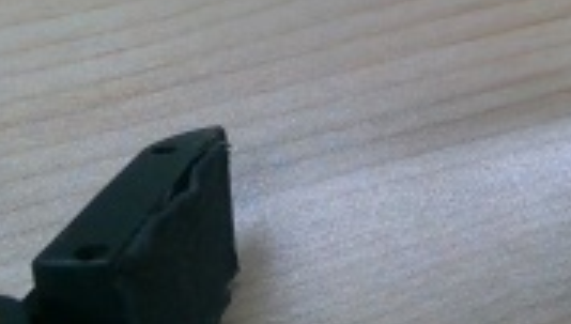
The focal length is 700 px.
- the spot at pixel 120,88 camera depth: 5.0 in
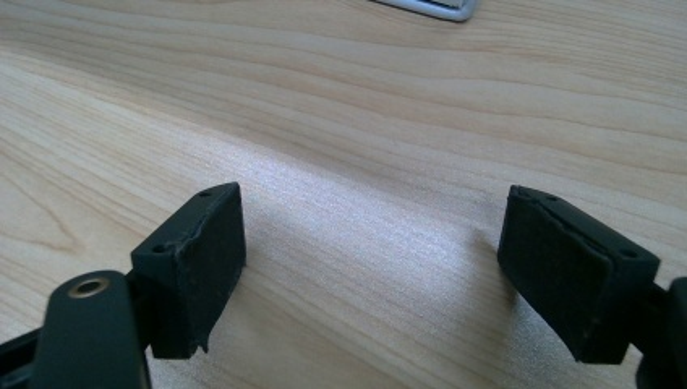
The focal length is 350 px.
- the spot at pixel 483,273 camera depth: 4.0 in
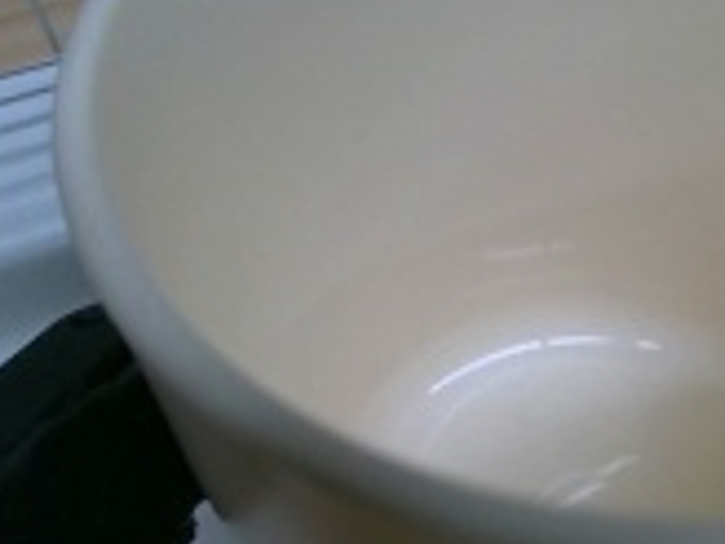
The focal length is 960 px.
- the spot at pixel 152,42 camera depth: 3.1 in
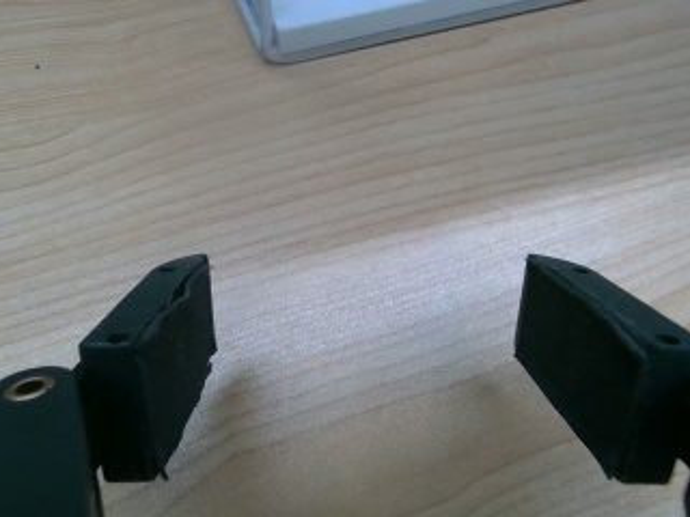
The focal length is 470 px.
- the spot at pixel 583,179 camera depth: 5.8 in
